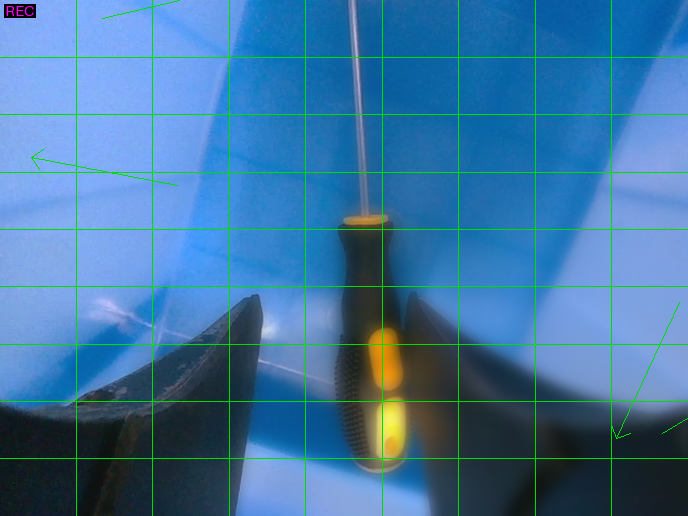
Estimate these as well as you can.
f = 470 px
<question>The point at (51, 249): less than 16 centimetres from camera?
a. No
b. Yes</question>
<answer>b</answer>
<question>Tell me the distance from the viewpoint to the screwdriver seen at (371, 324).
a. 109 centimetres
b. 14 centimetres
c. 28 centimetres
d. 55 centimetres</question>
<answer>b</answer>
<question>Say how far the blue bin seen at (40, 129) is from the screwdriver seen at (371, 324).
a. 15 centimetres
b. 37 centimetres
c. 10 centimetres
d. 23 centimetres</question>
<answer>c</answer>
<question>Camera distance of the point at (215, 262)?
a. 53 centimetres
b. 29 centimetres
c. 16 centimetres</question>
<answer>c</answer>
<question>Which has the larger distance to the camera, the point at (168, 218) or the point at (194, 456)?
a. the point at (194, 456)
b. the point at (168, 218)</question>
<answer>b</answer>
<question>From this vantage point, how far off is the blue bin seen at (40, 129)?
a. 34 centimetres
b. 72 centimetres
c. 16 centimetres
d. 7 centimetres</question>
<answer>d</answer>
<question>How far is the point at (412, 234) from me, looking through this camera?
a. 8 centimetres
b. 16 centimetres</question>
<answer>b</answer>
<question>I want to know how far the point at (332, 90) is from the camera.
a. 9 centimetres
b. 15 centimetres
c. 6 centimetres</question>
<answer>b</answer>
